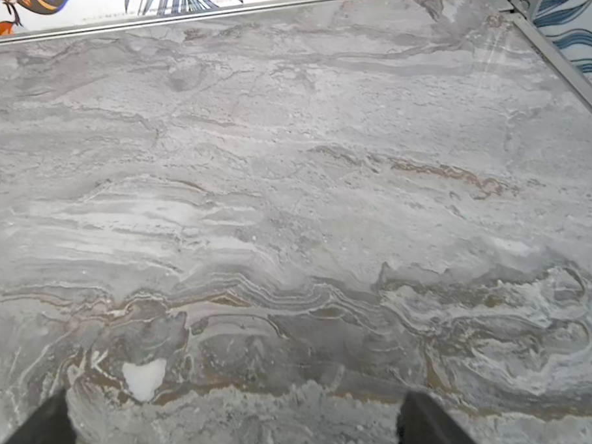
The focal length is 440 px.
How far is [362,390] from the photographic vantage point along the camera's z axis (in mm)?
212

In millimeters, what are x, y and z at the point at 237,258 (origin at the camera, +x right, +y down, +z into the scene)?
(-35, 18, 249)

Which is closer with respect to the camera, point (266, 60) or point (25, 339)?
point (25, 339)

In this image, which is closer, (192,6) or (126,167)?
(126,167)

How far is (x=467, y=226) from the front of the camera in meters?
0.266

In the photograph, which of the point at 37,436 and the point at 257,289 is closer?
the point at 37,436

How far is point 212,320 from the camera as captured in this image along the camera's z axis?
0.746 feet

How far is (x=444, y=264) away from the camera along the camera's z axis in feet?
0.823

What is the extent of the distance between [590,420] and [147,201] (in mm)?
241

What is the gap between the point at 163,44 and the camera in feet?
1.227

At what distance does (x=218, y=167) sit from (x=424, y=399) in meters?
0.218

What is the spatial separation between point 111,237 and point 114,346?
6.5 centimetres

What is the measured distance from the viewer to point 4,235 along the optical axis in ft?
0.831

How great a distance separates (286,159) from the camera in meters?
0.294

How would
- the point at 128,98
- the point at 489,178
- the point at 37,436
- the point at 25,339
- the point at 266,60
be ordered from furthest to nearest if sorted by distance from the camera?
the point at 266,60
the point at 128,98
the point at 489,178
the point at 25,339
the point at 37,436

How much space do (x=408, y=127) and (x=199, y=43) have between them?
0.643 feet

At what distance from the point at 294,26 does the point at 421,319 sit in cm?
27.3

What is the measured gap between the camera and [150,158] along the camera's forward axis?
293 millimetres

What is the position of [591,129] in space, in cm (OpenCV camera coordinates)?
(19.1, -5.9, 31.1)

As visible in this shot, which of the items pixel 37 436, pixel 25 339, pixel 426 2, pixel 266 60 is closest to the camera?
pixel 37 436

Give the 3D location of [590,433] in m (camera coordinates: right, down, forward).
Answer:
(0.118, 0.079, 0.207)

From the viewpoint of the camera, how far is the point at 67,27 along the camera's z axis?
42.3 cm

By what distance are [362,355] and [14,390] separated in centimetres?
16.8
